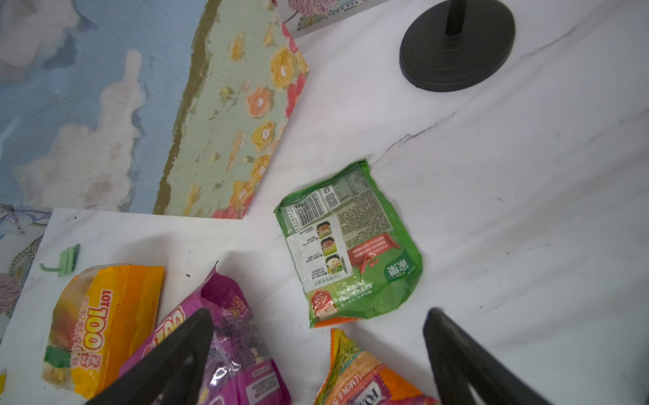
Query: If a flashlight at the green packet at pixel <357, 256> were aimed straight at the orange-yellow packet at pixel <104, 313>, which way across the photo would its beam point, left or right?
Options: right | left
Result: left
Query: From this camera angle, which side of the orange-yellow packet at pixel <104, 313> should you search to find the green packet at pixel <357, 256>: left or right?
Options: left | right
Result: right
